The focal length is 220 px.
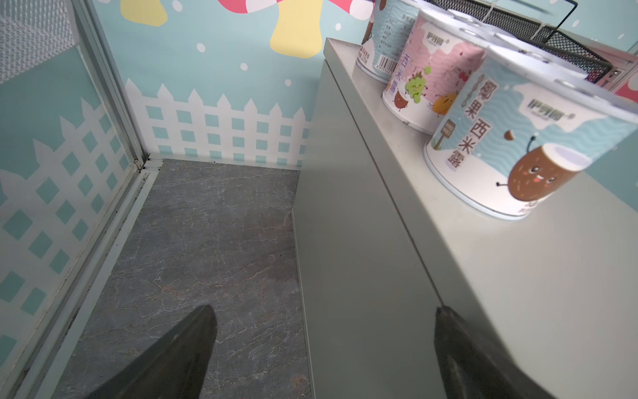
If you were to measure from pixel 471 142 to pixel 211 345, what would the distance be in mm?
157

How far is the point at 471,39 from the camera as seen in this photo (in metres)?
0.137

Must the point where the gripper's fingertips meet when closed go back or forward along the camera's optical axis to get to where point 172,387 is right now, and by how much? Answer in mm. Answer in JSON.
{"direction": "back", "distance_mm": 20}

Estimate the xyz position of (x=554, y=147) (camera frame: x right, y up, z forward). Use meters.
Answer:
(0.105, 0.019, 0.101)

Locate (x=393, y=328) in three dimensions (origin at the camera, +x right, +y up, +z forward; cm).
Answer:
(4.5, -8.2, 14.5)

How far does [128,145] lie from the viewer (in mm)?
525

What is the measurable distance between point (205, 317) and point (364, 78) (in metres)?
0.222

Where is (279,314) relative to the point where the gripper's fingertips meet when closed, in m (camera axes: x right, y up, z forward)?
(-0.075, -0.148, 0.294)

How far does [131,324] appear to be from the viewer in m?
0.332

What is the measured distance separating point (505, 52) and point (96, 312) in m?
0.541

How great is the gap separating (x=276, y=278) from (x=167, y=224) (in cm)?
24.2

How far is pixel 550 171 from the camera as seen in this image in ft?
0.354

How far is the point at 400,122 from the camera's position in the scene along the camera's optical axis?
7.11 inches

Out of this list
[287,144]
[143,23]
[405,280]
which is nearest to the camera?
[405,280]

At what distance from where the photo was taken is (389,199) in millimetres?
151

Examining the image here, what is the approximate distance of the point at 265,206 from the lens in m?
0.529

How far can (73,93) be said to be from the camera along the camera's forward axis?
382mm

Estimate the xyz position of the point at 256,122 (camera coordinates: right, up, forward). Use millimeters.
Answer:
(-170, 166, 567)

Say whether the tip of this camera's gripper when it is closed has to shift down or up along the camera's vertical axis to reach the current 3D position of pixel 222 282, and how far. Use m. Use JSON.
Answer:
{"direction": "down", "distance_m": 0.100}

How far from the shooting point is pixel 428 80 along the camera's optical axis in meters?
0.158

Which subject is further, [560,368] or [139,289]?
[139,289]

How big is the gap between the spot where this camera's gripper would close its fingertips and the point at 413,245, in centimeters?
6.6

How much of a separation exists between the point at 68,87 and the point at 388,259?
55.9 cm

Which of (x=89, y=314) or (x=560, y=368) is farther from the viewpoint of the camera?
(x=89, y=314)

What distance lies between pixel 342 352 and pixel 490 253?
18.4 centimetres

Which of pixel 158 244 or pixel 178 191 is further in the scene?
pixel 178 191

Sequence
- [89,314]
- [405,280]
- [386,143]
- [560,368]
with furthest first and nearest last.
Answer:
1. [89,314]
2. [386,143]
3. [405,280]
4. [560,368]
